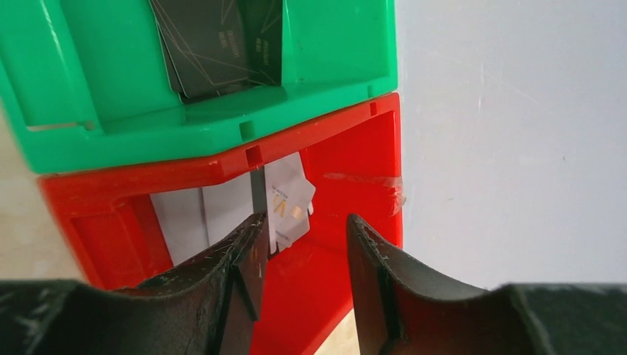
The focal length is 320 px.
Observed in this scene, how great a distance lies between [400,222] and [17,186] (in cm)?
21.1

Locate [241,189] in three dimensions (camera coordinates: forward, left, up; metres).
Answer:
(0.208, 0.047, -0.006)

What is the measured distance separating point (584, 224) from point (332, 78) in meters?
0.272

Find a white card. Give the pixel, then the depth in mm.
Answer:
(287, 203), 244 mm

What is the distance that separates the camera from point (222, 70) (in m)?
0.184

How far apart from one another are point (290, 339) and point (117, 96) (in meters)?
0.150

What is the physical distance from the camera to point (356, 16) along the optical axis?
0.192 meters

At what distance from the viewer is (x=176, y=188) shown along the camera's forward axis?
0.362ft

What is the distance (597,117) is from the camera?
264mm

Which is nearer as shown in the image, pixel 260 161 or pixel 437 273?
pixel 437 273

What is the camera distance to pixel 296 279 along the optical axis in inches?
8.57

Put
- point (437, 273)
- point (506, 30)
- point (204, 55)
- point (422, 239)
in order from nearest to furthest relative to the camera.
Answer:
point (437, 273) < point (204, 55) < point (506, 30) < point (422, 239)

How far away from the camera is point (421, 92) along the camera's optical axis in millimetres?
358

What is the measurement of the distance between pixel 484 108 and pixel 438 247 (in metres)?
0.174

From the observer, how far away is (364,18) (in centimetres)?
18.9

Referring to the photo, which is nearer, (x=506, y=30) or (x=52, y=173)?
(x=52, y=173)

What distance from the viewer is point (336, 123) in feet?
0.511

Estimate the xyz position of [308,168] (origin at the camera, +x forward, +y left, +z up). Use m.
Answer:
(0.256, 0.004, 0.009)
